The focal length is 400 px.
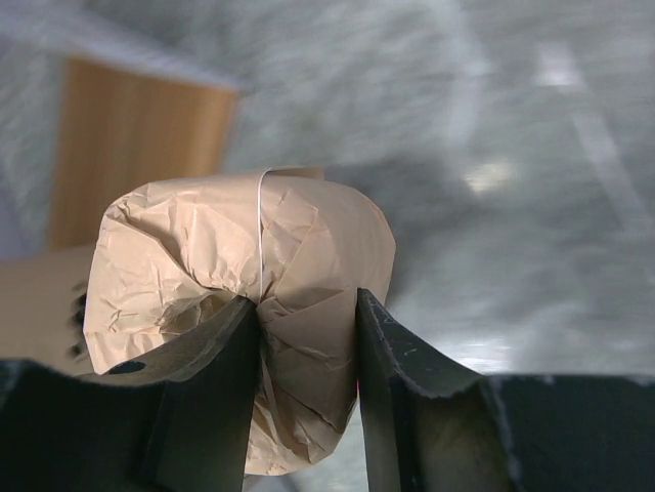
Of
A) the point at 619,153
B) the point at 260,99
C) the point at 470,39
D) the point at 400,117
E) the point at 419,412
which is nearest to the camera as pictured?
the point at 419,412

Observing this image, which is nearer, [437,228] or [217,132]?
[437,228]

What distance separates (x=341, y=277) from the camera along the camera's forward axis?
11.7 centimetres

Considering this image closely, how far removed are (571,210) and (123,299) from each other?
0.198 meters

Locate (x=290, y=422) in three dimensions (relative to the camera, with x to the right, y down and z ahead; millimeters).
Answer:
(-11, 53, 122)

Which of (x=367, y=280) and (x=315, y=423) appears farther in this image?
(x=367, y=280)

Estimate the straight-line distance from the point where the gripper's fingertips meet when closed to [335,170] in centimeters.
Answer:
11.9

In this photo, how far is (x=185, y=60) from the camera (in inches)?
11.43

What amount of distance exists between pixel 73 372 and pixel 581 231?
0.334m

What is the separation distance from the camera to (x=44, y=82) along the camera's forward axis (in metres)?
0.374

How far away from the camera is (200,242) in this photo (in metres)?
0.122

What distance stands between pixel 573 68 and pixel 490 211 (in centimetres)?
7.4

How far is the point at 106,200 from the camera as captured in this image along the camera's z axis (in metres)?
0.344

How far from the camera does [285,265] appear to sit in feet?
0.385

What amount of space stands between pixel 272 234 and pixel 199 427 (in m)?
0.059

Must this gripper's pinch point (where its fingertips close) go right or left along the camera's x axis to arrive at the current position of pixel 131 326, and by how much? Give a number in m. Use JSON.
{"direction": "left", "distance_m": 0.059}

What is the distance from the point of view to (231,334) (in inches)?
3.79

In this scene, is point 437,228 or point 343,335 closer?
point 343,335

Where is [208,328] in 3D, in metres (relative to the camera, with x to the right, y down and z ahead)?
(-0.029, 0.020, 0.100)

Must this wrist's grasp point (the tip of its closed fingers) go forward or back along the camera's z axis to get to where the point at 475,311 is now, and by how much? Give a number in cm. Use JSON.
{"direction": "forward", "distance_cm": 7.3}

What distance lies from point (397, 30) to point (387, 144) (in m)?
0.060

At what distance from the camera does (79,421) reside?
42 millimetres

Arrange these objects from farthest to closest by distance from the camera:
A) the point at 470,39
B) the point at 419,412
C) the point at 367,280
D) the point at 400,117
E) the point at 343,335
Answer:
the point at 400,117, the point at 470,39, the point at 367,280, the point at 343,335, the point at 419,412

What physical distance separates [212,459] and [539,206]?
186 mm

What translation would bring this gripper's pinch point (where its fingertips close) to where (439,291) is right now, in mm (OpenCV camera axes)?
(71, 7, 81)

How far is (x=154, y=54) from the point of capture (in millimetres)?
252

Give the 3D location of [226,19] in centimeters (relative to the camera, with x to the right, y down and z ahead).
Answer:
(-6.7, -15.4, 26.8)
